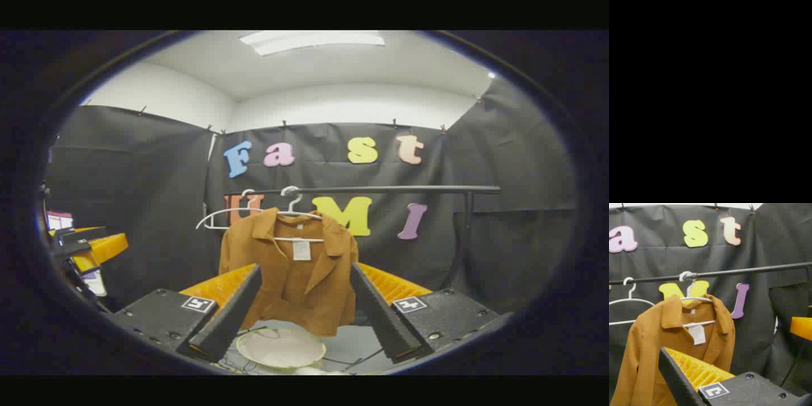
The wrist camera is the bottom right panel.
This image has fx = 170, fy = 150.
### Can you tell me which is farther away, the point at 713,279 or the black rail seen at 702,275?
point at 713,279

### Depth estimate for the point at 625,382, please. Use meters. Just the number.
0.403

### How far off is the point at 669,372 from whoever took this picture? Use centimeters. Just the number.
13.4

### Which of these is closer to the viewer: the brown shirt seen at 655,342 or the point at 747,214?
brown shirt seen at 655,342

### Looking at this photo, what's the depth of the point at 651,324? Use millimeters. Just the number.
444

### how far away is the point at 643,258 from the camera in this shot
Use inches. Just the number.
39.5

